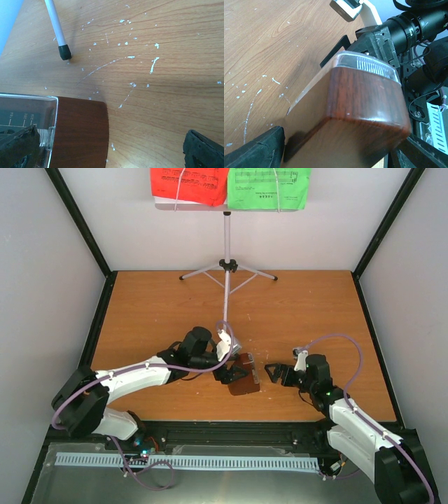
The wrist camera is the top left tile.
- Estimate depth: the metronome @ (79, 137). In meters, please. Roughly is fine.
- 0.15m
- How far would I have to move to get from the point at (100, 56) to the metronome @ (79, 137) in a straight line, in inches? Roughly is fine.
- 5in
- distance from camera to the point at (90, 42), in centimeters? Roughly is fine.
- 26cm
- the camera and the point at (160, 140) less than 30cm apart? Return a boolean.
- true
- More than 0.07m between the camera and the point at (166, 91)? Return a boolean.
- true
